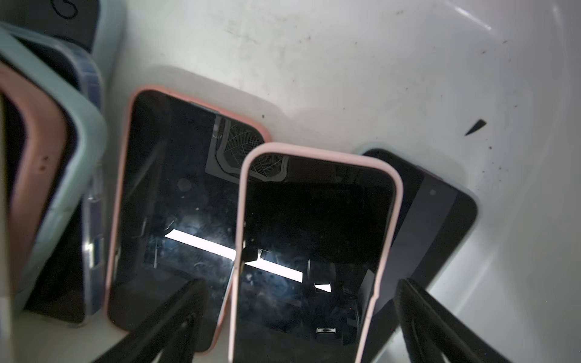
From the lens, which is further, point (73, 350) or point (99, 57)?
point (73, 350)

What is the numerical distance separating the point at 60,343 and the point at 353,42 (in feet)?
0.76

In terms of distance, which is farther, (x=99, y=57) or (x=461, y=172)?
(x=461, y=172)

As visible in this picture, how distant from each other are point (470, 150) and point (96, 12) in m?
0.20

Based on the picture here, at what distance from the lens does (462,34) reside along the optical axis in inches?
4.06

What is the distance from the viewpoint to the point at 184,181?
0.12 m

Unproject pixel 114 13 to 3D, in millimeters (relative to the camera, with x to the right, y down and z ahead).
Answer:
(-87, -73, 98)

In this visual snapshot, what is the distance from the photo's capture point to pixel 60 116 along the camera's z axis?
3.02 inches

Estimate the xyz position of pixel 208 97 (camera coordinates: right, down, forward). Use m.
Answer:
(-0.048, -0.041, 0.112)

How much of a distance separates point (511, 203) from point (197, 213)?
0.18 metres

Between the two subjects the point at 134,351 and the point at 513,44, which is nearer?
the point at 134,351

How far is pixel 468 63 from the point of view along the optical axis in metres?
0.11

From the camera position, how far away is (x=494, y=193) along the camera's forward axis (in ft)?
0.39

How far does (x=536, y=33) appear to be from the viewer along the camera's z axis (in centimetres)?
10.0

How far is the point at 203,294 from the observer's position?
0.330 feet

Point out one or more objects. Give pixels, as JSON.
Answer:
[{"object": "pale pink-cased phone", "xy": [314, 244]}]

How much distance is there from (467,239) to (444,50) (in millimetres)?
101

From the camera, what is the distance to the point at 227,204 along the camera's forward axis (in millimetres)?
119
